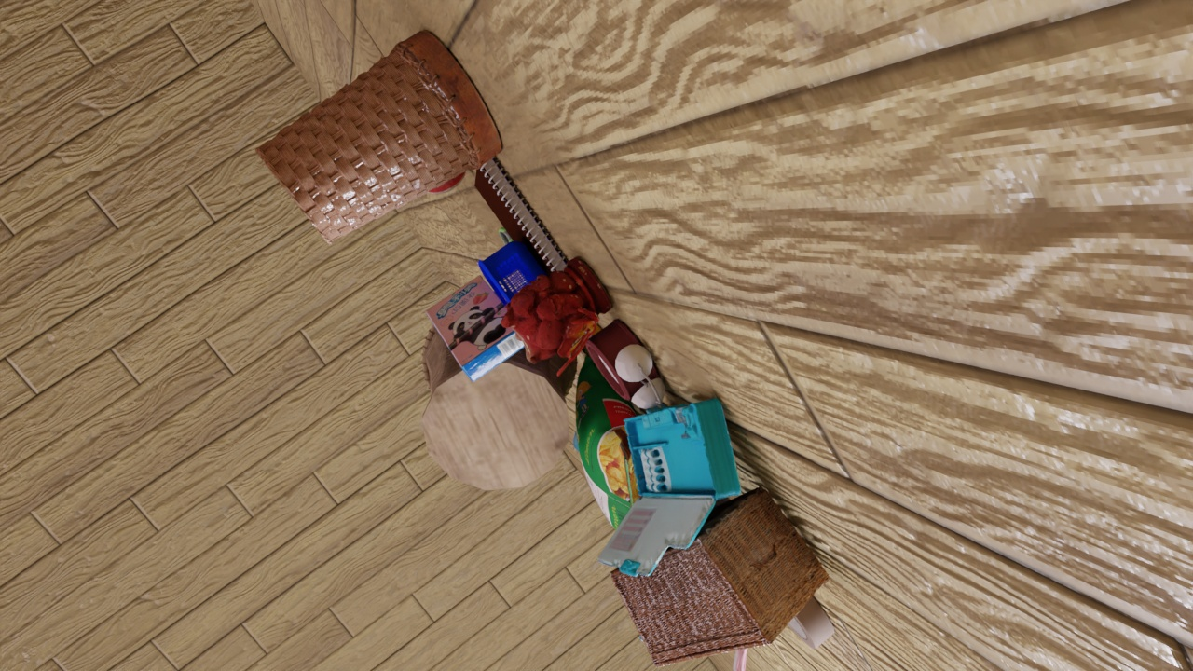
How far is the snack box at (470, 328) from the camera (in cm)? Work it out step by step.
Edges: (452, 293), (500, 364)
Actual size ≈ 10.7 cm
Size in pixels = √((500 - 452)² + (364 - 293)²) = 86 px
Focal length ≈ 860 px
Distance from the camera = focal length × actual size / size in pixels = 860 × 10.7 / 86 = 107.0 cm
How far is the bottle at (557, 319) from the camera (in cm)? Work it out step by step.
Edges: (527, 355), (609, 294)
Actual size ≈ 11.0 cm
Size in pixels = √((609 - 527)² + (355 - 294)²) = 102 px
Distance from the camera = focal length × actual size / size in pixels = 860 × 11.0 / 102 = 92.7 cm
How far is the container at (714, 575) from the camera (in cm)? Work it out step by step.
Edges: (643, 640), (803, 537)
Actual size ≈ 19.4 cm
Size in pixels = √((803 - 643)² + (640 - 537)²) = 190 px
Distance from the camera = focal length × actual size / size in pixels = 860 × 19.4 / 190 = 87.8 cm
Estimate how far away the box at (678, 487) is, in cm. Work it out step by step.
Edges: (652, 411), (651, 574)
Actual size ≈ 16.6 cm
Size in pixels = √((652 - 651)² + (574 - 411)²) = 163 px
Distance from the camera = focal length × actual size / size in pixels = 860 × 16.6 / 163 = 87.6 cm
